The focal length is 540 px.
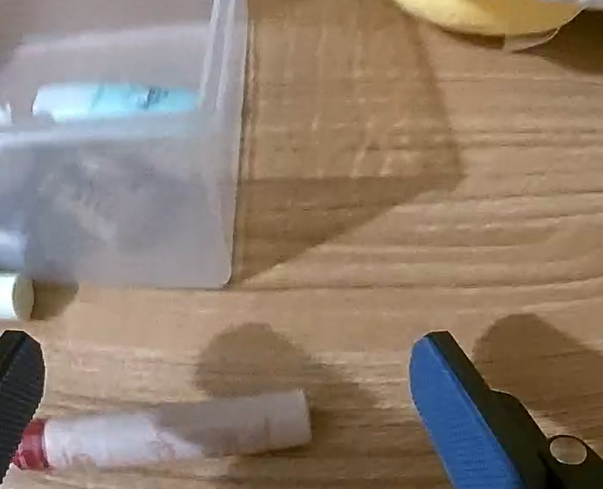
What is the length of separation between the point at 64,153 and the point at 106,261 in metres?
0.05

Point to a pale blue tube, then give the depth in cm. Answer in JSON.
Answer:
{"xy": [116, 99], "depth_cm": 19.0}

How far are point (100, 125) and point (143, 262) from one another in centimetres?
5.7

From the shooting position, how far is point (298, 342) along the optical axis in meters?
0.15

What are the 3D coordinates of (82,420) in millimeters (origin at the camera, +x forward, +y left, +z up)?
(129, 56, -48)

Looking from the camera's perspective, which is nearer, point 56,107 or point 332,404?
point 332,404

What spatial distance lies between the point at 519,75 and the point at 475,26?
0.03 meters

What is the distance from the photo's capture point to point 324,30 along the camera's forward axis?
24.1cm

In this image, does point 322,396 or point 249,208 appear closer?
point 322,396

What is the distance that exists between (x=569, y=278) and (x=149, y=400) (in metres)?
0.14

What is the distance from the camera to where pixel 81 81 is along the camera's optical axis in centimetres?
22.8

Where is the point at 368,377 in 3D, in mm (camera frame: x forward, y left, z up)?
(149, -19, -37)

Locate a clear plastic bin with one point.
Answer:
(227, 76)

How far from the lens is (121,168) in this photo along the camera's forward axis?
0.12 metres

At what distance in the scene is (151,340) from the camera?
0.16 m

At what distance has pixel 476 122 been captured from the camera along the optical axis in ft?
0.67

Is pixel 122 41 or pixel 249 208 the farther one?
pixel 122 41

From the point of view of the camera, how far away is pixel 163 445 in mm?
130

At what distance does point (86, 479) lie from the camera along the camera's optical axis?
5.16 inches
